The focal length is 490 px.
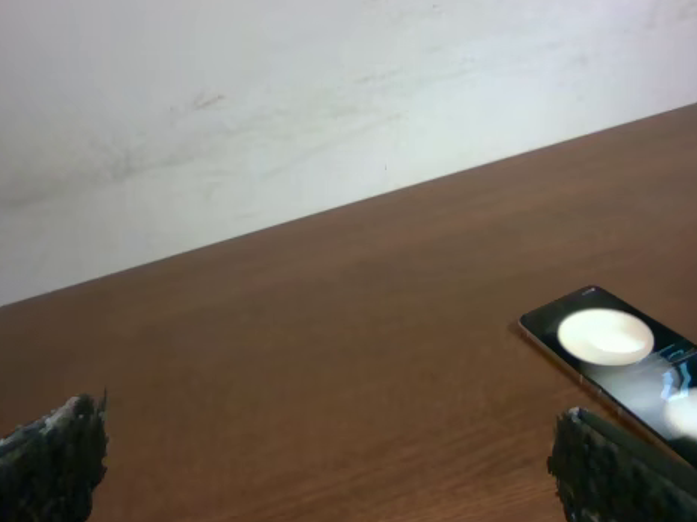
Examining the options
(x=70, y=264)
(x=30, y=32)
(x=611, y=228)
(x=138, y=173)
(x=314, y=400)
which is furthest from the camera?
(x=70, y=264)

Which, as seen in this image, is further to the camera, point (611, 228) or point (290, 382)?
point (611, 228)

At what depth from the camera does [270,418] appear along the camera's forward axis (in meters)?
0.340

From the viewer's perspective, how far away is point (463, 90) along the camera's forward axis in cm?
59.0

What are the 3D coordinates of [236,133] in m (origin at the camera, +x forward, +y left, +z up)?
(0.568, 0.132, 0.150)

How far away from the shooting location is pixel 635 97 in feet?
2.075

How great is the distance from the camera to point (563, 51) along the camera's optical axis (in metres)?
0.587

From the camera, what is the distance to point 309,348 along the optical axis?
397 mm

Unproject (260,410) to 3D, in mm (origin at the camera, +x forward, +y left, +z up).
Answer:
(349, 64, -109)

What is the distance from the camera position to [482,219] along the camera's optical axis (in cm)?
51.4

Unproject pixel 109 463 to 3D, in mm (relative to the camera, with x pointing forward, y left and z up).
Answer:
(338, 170, -144)

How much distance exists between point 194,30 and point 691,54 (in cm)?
60.9

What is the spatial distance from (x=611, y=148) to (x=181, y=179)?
0.523 meters

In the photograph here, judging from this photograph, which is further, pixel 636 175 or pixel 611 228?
pixel 636 175

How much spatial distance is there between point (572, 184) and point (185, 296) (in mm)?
441

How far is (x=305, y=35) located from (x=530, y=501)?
1.600ft

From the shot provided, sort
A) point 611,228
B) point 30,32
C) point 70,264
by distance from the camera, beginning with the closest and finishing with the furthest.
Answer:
point 611,228, point 30,32, point 70,264

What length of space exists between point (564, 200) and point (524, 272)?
13.9 cm

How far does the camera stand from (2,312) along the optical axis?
23.65 inches

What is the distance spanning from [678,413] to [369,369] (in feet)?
0.622

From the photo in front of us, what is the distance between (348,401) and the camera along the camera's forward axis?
0.337 m

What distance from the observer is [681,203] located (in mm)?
452

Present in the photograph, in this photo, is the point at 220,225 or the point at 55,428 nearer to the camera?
the point at 55,428
